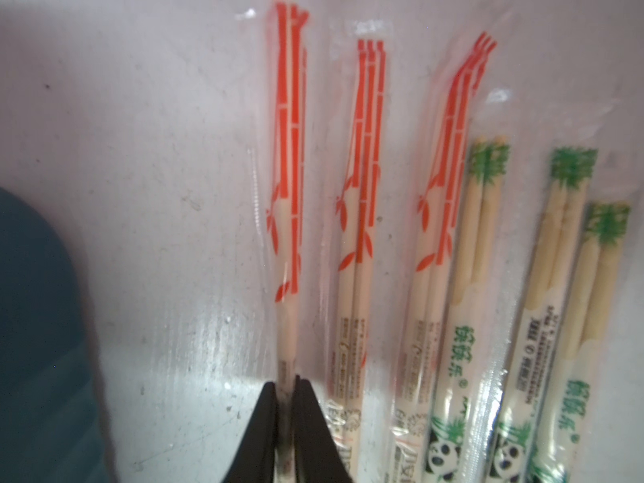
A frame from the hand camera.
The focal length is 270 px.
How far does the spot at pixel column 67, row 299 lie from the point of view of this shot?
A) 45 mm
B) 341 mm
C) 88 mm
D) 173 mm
C) 88 mm
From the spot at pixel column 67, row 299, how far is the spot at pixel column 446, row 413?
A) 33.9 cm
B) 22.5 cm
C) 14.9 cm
C) 14.9 cm
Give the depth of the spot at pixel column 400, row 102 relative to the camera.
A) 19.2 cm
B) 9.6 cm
B) 9.6 cm
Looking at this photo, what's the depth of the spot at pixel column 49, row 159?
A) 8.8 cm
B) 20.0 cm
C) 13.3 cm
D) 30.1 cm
A) 8.8 cm
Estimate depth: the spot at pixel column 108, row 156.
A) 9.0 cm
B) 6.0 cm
A) 9.0 cm
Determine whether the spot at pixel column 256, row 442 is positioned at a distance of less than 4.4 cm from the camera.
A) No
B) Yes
A) No
